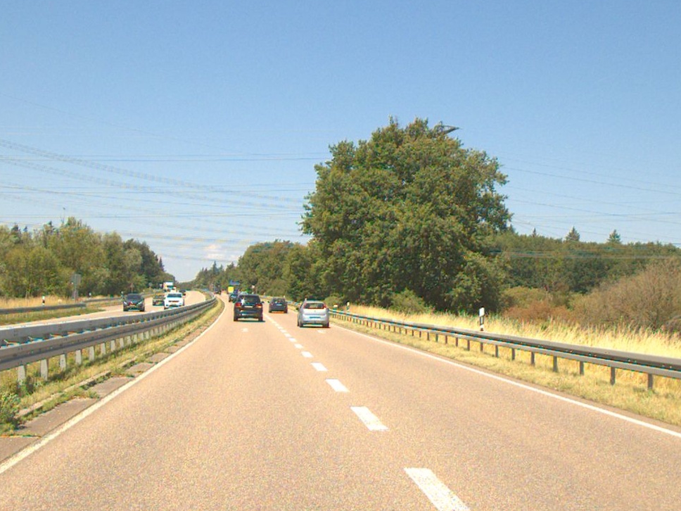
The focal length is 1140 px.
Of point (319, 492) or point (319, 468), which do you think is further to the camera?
point (319, 468)

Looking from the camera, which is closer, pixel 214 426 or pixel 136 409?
pixel 214 426

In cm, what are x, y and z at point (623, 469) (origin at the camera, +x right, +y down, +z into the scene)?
(264, 190, 1060)

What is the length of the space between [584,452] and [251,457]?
11.3 ft

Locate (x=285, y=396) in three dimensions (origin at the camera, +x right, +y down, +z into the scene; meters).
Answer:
(-0.88, 2.16, 18.09)

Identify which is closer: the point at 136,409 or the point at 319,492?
the point at 319,492

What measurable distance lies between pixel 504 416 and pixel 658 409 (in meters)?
2.28

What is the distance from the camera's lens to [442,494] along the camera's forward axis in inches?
356

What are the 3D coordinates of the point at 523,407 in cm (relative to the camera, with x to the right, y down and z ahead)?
(268, 213, 1662)

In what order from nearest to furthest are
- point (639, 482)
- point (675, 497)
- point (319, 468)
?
point (675, 497)
point (639, 482)
point (319, 468)

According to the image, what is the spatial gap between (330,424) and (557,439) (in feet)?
9.39

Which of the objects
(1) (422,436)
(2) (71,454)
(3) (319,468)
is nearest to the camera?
(3) (319,468)

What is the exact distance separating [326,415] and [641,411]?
4.68 m

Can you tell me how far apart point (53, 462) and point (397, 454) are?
336 cm

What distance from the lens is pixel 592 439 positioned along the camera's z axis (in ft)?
42.3

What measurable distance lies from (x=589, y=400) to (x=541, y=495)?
9.33 m

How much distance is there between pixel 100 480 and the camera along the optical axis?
9511mm

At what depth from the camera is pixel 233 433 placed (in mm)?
12928

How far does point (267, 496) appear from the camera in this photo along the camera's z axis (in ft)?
28.9

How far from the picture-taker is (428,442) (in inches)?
491

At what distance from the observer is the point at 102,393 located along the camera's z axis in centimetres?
1766

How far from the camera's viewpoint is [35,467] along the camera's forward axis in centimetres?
1013

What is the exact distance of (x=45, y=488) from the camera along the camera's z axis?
357 inches
